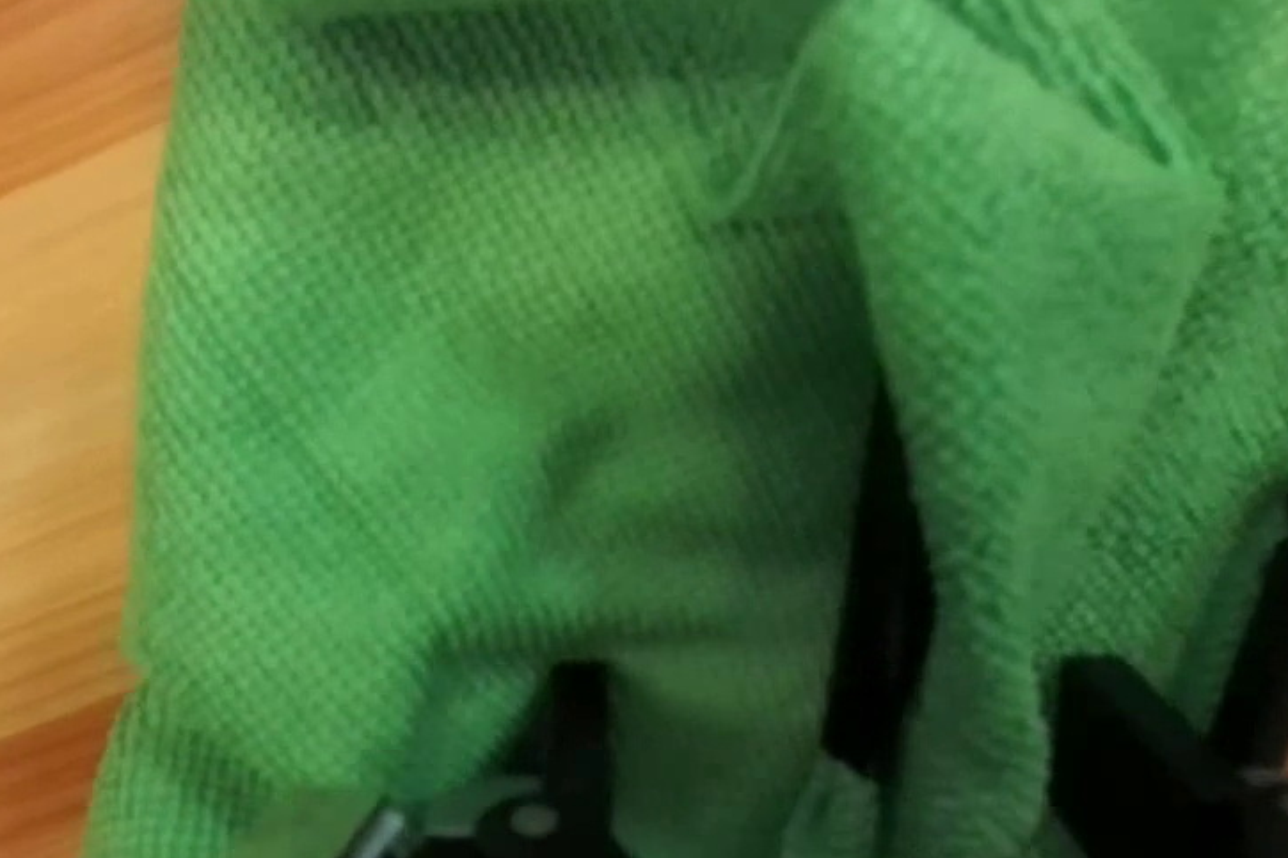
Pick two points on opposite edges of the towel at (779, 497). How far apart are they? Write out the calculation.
Real span ≈ 13.4 cm
Edge pixels: (137, 497), (1283, 497)
Span in the image = 1283 - 137 = 1146 px
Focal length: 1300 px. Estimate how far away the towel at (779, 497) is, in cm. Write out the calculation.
Depth = focal length * real span / span in the image = 1300 * 13.4 / 1146 = 15.2 cm
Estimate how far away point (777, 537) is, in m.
0.155
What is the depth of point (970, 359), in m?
0.129
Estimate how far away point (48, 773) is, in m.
0.175
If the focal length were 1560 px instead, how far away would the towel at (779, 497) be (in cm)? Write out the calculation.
Depth = focal length * real span / span in the image = 1560 * 13.4 / 1146 = 18.2 cm
